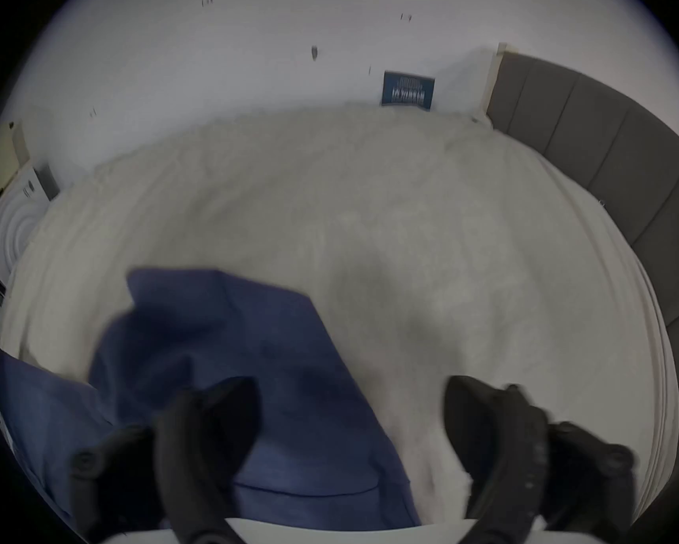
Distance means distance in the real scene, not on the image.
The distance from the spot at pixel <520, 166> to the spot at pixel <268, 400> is 501 millimetres.
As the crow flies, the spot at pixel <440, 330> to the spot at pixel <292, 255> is 124 millimetres.
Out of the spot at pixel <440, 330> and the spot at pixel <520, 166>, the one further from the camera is the spot at pixel <520, 166>.
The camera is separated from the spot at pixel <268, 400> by 115 millimetres.
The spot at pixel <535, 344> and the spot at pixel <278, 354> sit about 191 millimetres from each other.
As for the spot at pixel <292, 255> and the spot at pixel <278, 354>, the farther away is the spot at pixel <292, 255>.
